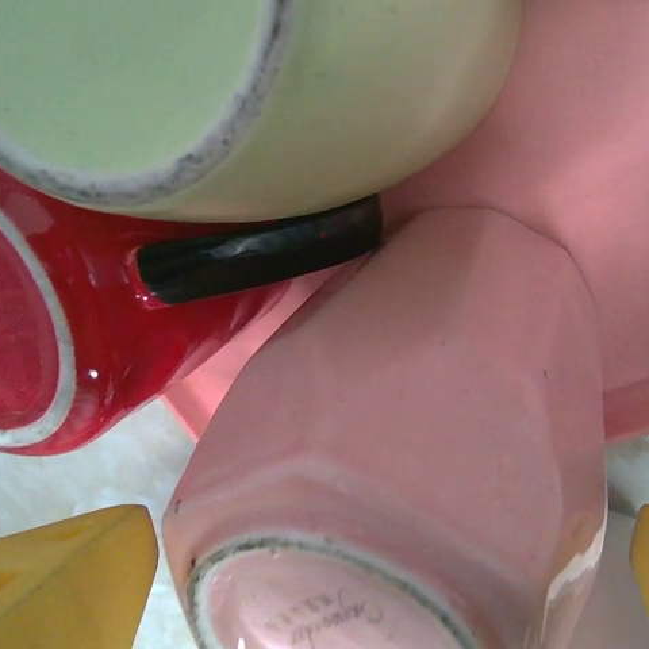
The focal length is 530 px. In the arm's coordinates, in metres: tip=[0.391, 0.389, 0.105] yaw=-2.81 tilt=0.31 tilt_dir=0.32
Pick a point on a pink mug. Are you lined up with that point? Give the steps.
Pink mug: at (418, 448)
Spot straight below the gripper: (394, 531)
Gap right in the picture ≈ 0.006 m
Gap up in the picture ≈ 0.027 m
Picture right, in the arm's axes = (cos(yaw), sin(yaw)) = (cos(-2.81), sin(-2.81)) = (-0.946, -0.326)
Picture up, in the arm's axes = (-sin(yaw), cos(yaw)) = (0.326, -0.946)
Move = gap right · picture right + gap up · picture up = 0.006 · (-0.946, -0.326) + 0.027 · (0.326, -0.946) = (0.003, -0.027) m
Goal = tip + move = (0.391, 0.389) + (0.003, -0.027) = (0.394, 0.362) m
Distance to move = √(0.003² + (-0.027)²) = 0.027 m
Lined up (within 0.02 m)? 0.027 ≥ 0.02, so no
